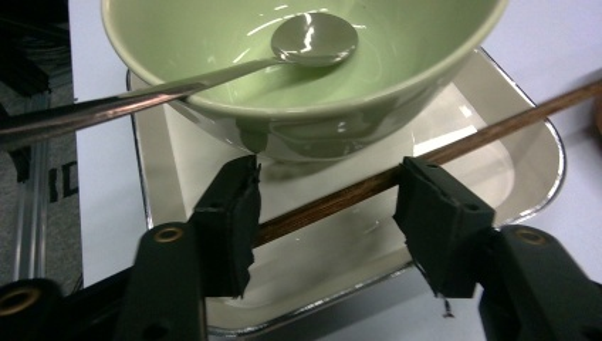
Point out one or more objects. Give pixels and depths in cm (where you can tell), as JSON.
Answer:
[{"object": "metal spoon", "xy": [313, 39], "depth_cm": 14.1}, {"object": "pale green bowl", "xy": [213, 43], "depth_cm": 13.7}, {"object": "thin brown chopstick", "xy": [327, 203], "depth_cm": 9.7}, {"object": "white square plate", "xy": [490, 149]}, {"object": "spoon handle", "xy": [91, 107], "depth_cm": 4.9}]

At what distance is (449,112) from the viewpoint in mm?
137

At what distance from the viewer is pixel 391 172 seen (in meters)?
0.09

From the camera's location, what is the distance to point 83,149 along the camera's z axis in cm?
15.3

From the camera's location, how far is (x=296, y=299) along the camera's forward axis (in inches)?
4.20

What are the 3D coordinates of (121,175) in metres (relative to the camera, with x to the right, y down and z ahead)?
(-0.085, 0.002, 0.144)

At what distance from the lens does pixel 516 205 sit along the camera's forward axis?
10.8cm

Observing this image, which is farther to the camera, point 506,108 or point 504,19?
point 504,19

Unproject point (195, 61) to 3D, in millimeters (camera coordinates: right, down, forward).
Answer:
(-43, -45, 126)

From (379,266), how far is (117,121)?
0.480 feet

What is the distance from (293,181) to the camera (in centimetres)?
13.1

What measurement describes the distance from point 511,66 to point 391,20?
0.06 metres

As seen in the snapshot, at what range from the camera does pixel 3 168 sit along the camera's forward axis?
3.072ft

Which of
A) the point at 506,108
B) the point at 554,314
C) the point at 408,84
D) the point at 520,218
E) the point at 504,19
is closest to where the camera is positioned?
the point at 554,314

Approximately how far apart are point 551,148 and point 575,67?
66mm

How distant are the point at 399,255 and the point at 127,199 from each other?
11.8 cm

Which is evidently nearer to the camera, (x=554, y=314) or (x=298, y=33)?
(x=554, y=314)

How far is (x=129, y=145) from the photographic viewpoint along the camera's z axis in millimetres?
152
